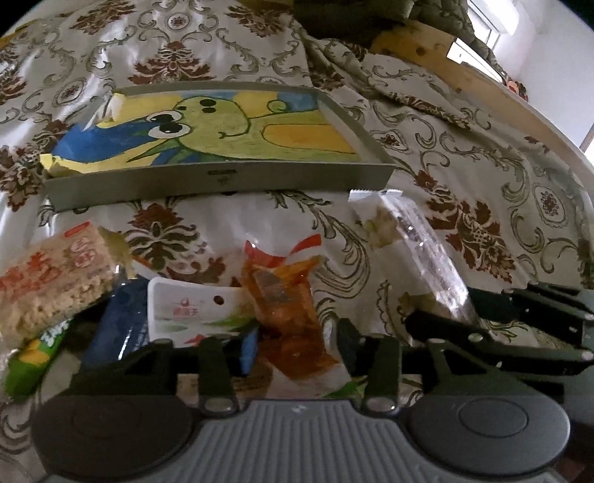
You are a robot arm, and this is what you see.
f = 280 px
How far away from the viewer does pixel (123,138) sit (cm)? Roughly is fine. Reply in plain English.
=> In camera coordinates, pixel (123,138) has a depth of 26 cm.
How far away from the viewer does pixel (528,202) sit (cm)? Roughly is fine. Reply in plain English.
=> In camera coordinates, pixel (528,202) has a depth of 30 cm.
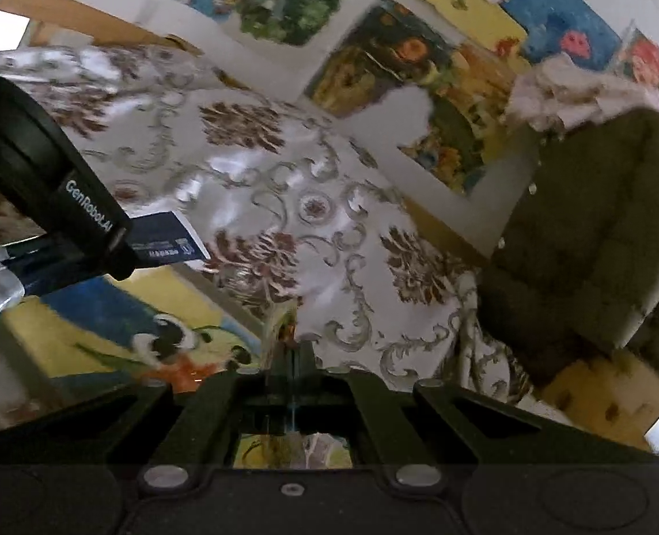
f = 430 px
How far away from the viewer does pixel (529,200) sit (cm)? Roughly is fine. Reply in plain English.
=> In camera coordinates, pixel (529,200) has a depth of 85 cm.
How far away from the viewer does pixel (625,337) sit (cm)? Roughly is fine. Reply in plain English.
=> In camera coordinates, pixel (625,337) has a depth of 56 cm.
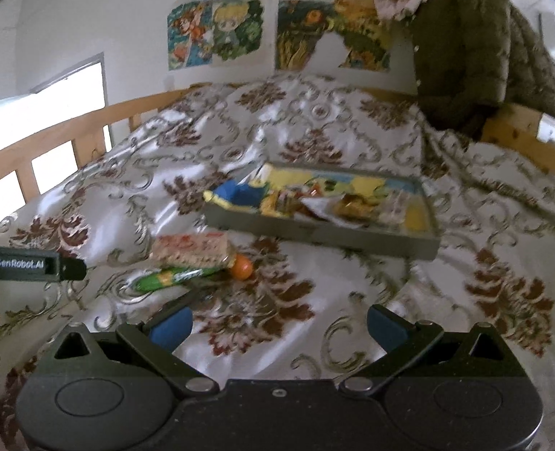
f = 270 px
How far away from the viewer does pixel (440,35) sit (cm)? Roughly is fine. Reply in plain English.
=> In camera coordinates, pixel (440,35) has a depth of 61 cm.
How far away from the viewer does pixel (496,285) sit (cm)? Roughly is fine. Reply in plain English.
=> In camera coordinates, pixel (496,285) has a depth of 26 cm.
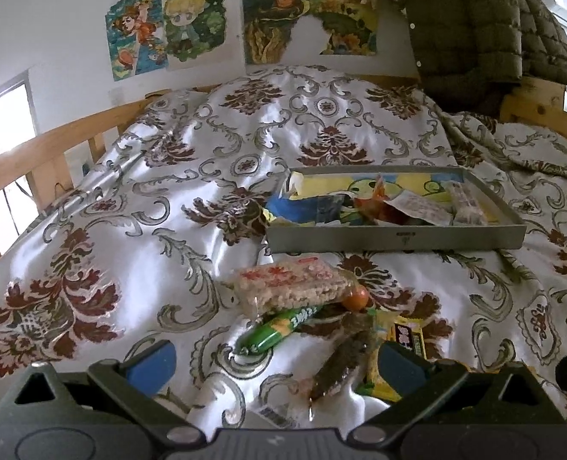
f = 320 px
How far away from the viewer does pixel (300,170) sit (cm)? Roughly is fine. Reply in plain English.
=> In camera coordinates, pixel (300,170) has a depth of 59 cm.
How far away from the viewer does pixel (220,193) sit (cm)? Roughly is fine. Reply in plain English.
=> In camera coordinates, pixel (220,193) has a depth of 54 cm.
